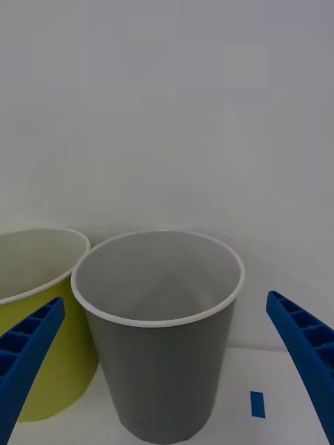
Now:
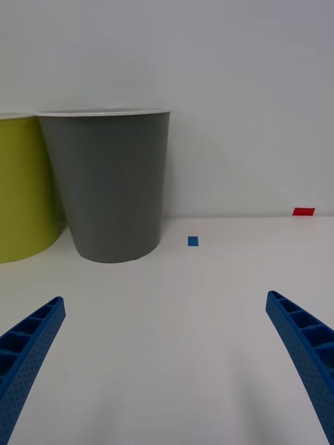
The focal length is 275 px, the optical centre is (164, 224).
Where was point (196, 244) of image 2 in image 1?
[262, 414]
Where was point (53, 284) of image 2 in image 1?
out of view
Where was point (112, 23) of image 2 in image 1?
[169, 147]
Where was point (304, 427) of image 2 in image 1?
out of view
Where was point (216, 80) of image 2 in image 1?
[296, 210]
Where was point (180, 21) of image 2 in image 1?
[255, 146]
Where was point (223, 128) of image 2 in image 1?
[301, 261]
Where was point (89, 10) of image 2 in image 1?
[142, 132]
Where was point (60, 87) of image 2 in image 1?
[104, 208]
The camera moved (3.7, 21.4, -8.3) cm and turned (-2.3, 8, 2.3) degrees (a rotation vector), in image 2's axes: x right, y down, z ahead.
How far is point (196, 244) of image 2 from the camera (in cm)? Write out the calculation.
Same point in image 1: (262, 414)
Lens distortion: too large to triangulate
Depth: about 49.8 cm
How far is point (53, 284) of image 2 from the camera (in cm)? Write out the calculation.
Same point in image 1: out of view, so can't triangulate
Depth: about 40.2 cm
